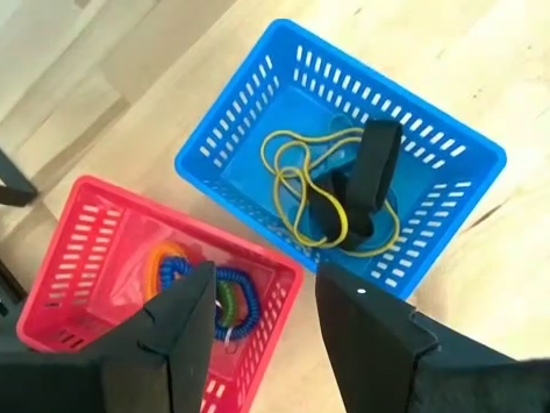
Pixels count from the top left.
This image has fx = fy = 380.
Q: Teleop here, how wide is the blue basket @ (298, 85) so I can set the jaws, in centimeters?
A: 15.2 cm
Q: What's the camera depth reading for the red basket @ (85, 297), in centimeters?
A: 28.4 cm
